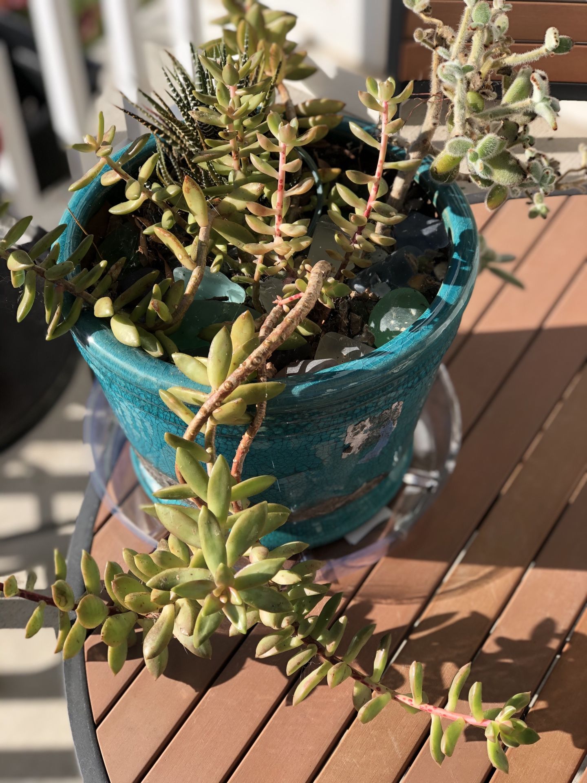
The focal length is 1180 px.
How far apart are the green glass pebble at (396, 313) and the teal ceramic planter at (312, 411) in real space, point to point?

9.7 cm

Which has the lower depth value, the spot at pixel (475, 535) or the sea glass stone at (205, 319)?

the sea glass stone at (205, 319)

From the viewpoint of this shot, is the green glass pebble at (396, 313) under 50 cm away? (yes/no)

no

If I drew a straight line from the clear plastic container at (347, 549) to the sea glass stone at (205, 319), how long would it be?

22.3 cm

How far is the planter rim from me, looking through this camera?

65.0 cm

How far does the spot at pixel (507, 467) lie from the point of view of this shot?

89.0 cm

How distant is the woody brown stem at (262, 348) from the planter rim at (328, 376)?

4.4 cm

